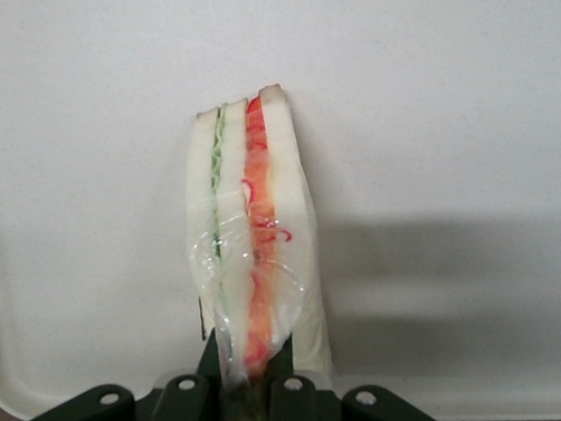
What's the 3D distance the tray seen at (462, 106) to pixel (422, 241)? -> 7.0 centimeters.
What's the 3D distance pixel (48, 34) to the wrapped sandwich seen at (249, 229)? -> 15.8 centimeters.
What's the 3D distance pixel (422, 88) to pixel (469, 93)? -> 2.3 centimeters.
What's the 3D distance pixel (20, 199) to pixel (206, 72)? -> 12.4 centimeters.
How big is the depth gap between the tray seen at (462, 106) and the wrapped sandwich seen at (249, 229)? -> 5.7 centimeters.
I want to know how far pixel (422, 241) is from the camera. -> 22.5 centimeters.
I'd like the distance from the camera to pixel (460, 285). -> 22.7 centimeters.
